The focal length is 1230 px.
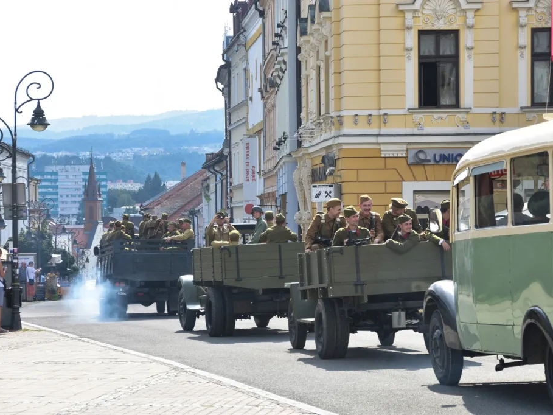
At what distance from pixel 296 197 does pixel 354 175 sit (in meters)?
11.3

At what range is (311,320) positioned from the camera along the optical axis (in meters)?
16.4

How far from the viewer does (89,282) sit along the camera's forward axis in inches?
2063

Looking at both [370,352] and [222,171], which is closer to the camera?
[370,352]

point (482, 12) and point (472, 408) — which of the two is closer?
point (472, 408)

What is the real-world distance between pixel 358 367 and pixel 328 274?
1175mm

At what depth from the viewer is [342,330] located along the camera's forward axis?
15.5 m

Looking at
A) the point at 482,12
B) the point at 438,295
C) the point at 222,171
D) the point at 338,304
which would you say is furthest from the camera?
the point at 222,171

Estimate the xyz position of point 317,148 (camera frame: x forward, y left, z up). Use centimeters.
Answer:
(3308, -111, 160)

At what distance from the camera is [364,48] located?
30.3 m

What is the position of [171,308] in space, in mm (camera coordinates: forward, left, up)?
(30343, 2582, -2500)

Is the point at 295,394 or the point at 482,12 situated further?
the point at 482,12

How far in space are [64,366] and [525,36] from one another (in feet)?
60.7

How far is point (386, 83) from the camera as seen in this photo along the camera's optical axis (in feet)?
98.8

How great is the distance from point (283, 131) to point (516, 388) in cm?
3397

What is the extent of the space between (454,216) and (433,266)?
9.19ft

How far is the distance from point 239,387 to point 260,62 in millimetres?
45047

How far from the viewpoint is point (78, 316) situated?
3378 cm

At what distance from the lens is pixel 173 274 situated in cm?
2884

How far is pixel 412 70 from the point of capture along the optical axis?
99.1 feet

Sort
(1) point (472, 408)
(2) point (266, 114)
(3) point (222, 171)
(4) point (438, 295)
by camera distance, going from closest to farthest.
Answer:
(1) point (472, 408) → (4) point (438, 295) → (2) point (266, 114) → (3) point (222, 171)

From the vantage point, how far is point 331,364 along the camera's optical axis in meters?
15.0

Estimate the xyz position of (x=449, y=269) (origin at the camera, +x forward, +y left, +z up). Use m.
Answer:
(14.99, -2.12, -0.76)
